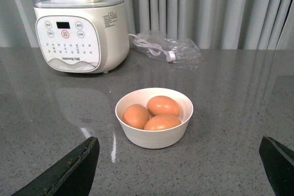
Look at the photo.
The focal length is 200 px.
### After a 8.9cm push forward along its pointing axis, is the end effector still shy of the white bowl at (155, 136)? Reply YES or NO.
YES

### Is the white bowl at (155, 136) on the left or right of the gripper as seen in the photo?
left

